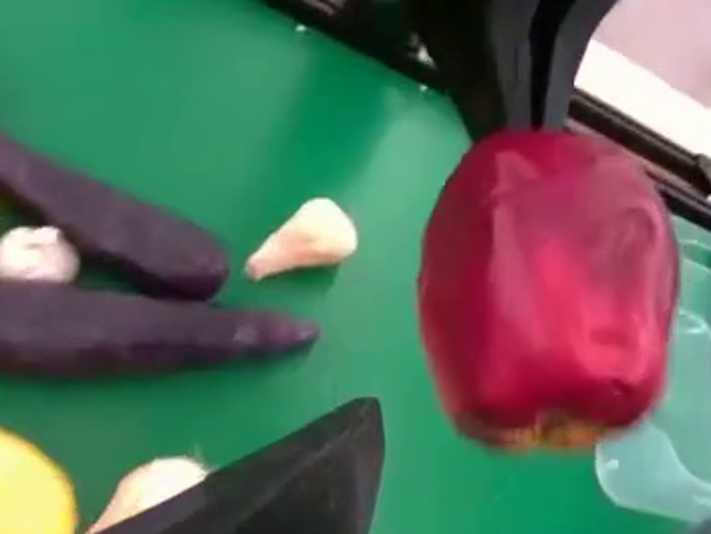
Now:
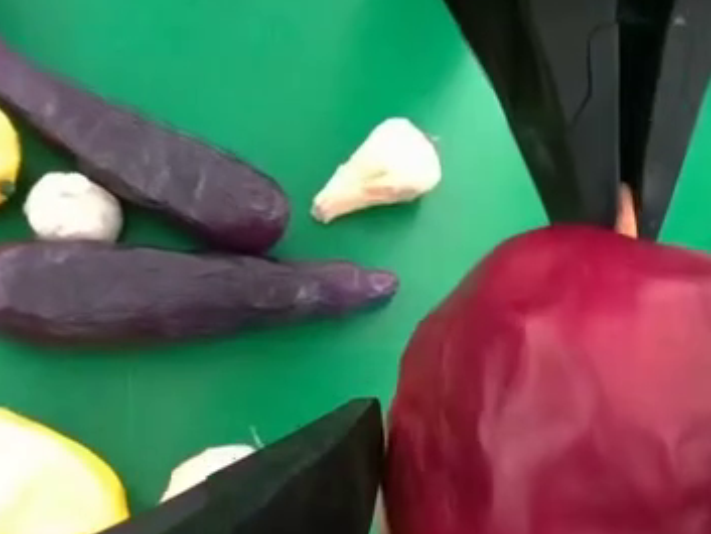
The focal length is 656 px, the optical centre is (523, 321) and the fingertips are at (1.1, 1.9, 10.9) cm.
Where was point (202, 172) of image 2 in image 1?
[157, 231]
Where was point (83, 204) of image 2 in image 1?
[49, 254]
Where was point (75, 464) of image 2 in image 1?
[39, 469]
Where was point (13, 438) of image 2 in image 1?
out of view
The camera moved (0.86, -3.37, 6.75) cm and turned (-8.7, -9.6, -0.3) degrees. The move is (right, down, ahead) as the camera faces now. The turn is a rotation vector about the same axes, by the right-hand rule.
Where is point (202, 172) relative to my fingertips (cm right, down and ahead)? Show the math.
Match in image 1: (157, 231)
Lens distortion: small
Corrected for the turn = (157, 231) rotated by (8.7, 9.6, 0.3) degrees = (282, 136)
Shift in x = 282 - 202 = 80 px
Pixels from centre = 282 - 523 = -241 px
Depth = (focal length × move right - pixels from centre × move ahead) / shift = (656 × 0.86 - (-241) × 6.75) / 80 = (564.16 - (-1626.75)) / 80 = 2190.91 / 80 = 27.4 cm
Right of the camera = (x - centre x) × depth / focal length = (202 - 523) × 27.4 / 656 = -13.4 cm
Down from the camera = (y - centre y) × depth / focal length = (172 - 321) × 27.4 / 656 = -6.2 cm
From the fingertips = (right, down, depth) - fingertips = (-13.4, -6.2, 27.4) - (1.1, 1.9, 10.9) = (-14.5, -8.1, 16.5) cm
Would the fingertips close on that exact spot? no
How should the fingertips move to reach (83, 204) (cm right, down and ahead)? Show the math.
Match in image 1: (49, 254)
Lens distortion: small
Corrected for the turn = (49, 254) rotated by (8.7, 9.6, 0.3) degrees = (191, 160)
Shift in x = 191 - 83 = 108 px
Pixels from centre = 191 - 523 = -332 px
Depth = (focal length × move right - pixels from centre × move ahead) / shift = (656 × 0.86 - (-332) × 6.75) / 108 = (564.16 - (-2241)) / 108 = 2805.16 / 108 = 26.0 cm
Right of the camera ≈ -17.7 cm
Down from the camera ≈ -4.7 cm
From the fingertips = (right, down, depth) - fingertips = (-17.7, -4.7, 26.0) - (1.1, 1.9, 10.9) = (-18.8, -6.6, 15.1) cm
Would the fingertips close on that exact spot? no
